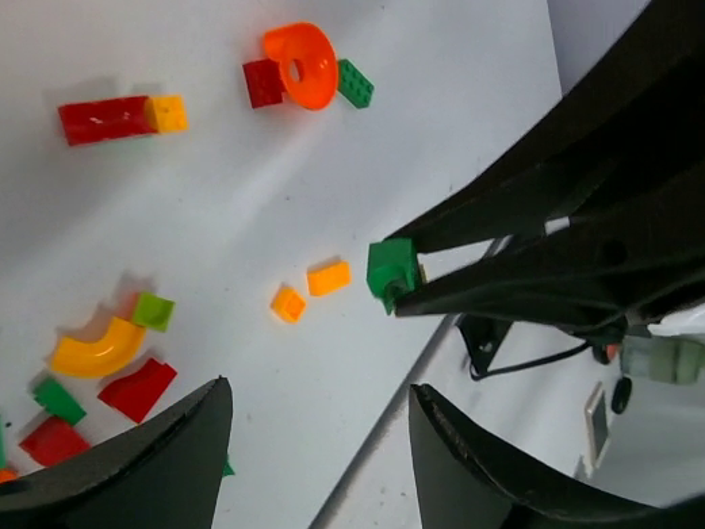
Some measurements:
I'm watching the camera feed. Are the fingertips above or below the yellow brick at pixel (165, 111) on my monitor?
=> below
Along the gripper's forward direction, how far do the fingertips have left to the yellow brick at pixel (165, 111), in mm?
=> 147 mm
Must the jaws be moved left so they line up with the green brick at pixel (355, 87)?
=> no
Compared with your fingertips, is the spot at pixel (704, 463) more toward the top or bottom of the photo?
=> bottom
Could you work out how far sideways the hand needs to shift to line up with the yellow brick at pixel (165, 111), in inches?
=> 3.0 in left
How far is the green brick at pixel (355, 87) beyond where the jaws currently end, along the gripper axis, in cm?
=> 25.9 cm
